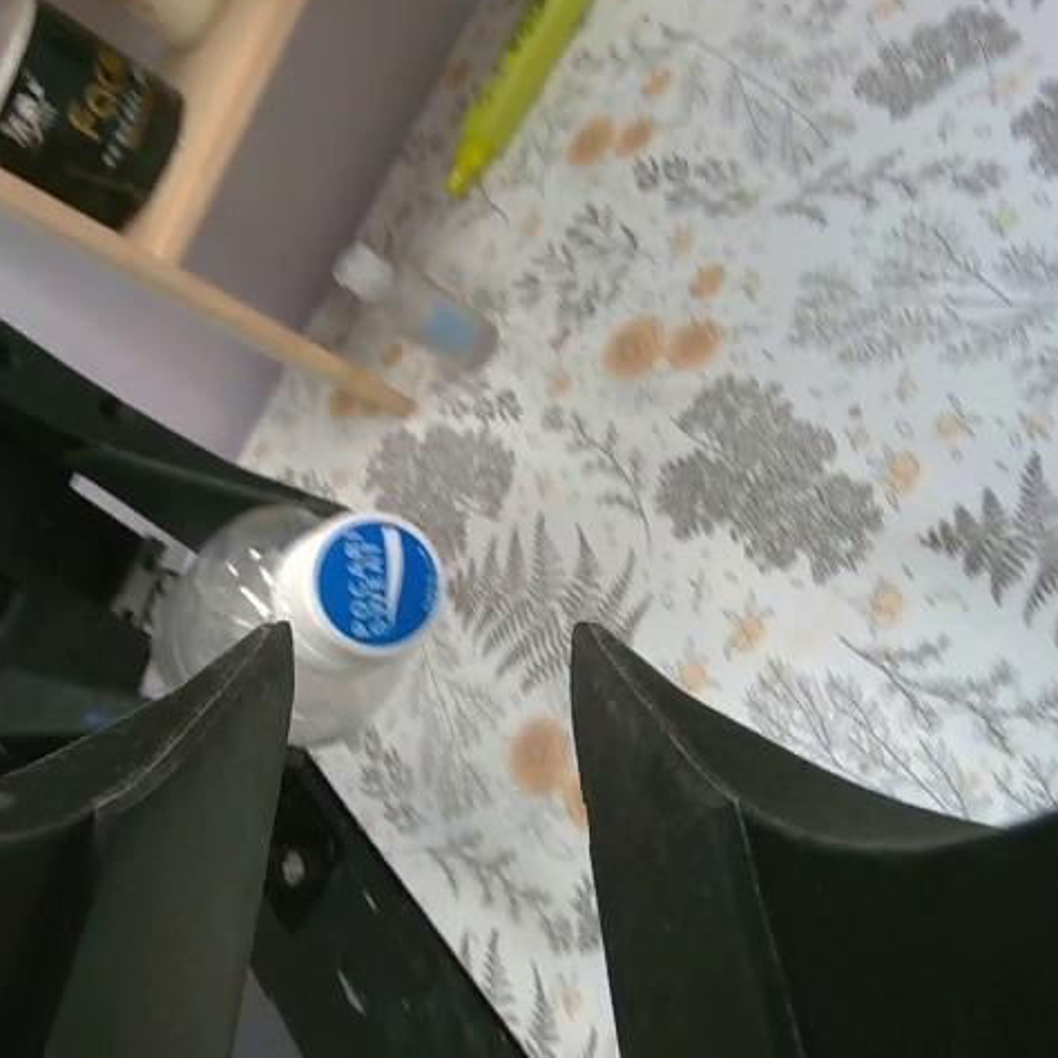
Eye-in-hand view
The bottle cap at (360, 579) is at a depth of 17.5 centimeters.
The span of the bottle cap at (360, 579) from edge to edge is 3.5 centimeters.
